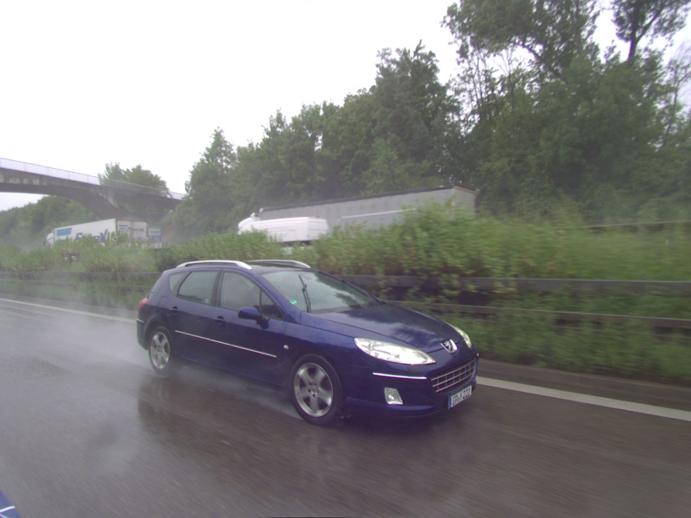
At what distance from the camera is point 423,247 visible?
710 centimetres

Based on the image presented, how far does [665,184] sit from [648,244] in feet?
75.7

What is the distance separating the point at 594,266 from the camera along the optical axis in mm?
6196

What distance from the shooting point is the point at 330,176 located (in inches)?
1648

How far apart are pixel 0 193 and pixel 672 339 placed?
190 feet

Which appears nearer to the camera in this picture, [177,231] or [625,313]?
[625,313]

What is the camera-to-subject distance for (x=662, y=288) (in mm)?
5573

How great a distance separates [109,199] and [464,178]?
4294 centimetres

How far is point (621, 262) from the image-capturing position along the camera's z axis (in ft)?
19.8

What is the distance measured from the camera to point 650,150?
27.7 m

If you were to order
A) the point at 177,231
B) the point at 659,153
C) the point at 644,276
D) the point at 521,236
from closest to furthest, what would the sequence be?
the point at 644,276 < the point at 521,236 < the point at 659,153 < the point at 177,231

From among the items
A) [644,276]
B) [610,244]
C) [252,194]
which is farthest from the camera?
[252,194]

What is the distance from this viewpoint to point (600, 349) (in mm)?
5623

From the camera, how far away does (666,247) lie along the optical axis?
20.7 feet

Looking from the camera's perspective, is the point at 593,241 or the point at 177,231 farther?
the point at 177,231

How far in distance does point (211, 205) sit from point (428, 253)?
48.8m

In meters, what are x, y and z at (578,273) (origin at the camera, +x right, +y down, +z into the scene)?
(3.32, 0.20, 6.46)

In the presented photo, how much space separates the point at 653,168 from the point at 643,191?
1.63m

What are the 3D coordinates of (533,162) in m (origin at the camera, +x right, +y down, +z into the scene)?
(12.09, -6.08, 28.99)

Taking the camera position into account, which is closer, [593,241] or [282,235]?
[593,241]

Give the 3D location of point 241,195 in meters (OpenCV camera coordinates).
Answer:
(-11.67, -6.83, 47.05)

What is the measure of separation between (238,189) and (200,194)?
6.98 metres

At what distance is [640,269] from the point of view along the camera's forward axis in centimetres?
604
